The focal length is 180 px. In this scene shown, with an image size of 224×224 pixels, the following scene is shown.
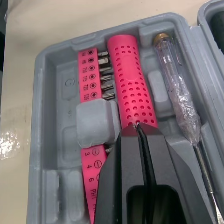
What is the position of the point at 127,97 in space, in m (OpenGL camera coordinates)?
(0.010, 0.010, -0.120)

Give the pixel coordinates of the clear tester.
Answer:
[178,93]

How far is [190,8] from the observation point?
15.9 centimetres

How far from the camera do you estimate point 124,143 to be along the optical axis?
2.88 inches

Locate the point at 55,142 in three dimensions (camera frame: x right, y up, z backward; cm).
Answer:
(-4.1, -2.2, -13.4)

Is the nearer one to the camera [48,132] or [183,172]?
[183,172]

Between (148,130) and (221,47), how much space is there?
84 mm

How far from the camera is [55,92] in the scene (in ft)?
0.497

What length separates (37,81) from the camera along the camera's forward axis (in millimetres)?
143

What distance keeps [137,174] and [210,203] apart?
0.059m

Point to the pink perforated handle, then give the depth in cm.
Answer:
(129, 79), 12.6 cm

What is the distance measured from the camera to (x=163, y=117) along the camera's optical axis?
0.121m

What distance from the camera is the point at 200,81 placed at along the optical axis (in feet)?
0.370

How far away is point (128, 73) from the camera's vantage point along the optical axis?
5.02 inches

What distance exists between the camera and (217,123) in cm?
10.1

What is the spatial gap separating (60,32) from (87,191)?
0.156 m

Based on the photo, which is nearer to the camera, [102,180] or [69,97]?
[102,180]

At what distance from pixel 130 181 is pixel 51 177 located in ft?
0.248

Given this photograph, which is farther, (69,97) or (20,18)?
(20,18)
